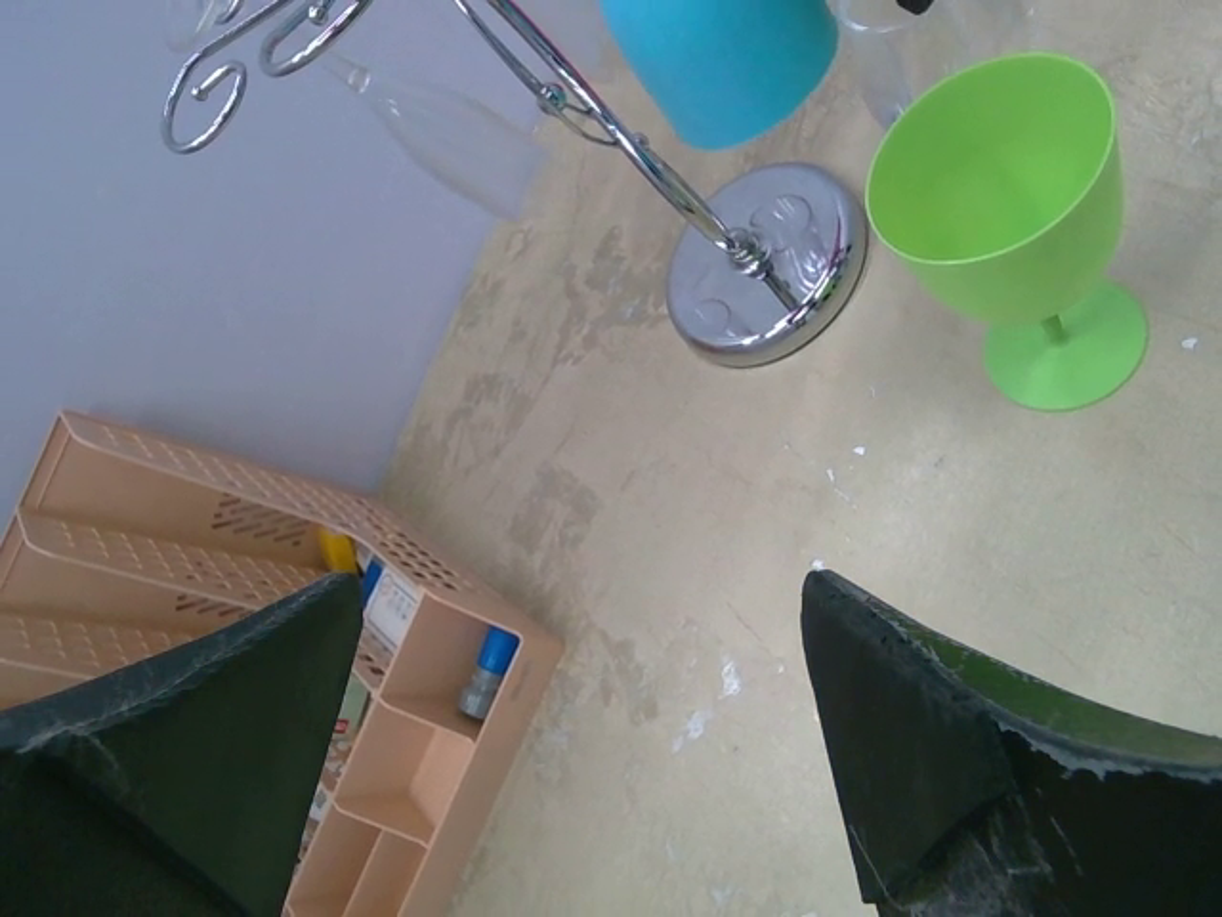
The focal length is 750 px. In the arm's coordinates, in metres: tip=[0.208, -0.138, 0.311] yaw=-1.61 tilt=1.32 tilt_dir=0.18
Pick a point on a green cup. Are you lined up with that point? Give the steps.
Green cup: at (995, 191)
Spot straight below the gripper: (986, 702)
Offset right in the picture ≈ 0.070 m
Offset up in the picture ≈ 0.194 m
Picture right, in the arm's axes = (cos(yaw), sin(yaw)) = (cos(-1.61), sin(-1.61)) = (-0.039, -0.999)
Picture up, in the arm's axes = (-sin(yaw), cos(yaw)) = (0.999, -0.039)
Move = offset right × picture right + offset up × picture up = 0.070 × (-0.039, -0.999) + 0.194 × (0.999, -0.039) = (0.191, -0.077) m
Goal = tip + move = (0.208, -0.138) + (0.191, -0.077) = (0.399, -0.215) m
Distance to move = √(0.191² + (-0.077)²) = 0.206 m
Lined up (within 0.02 m)? 0.206 ≥ 0.02, so no
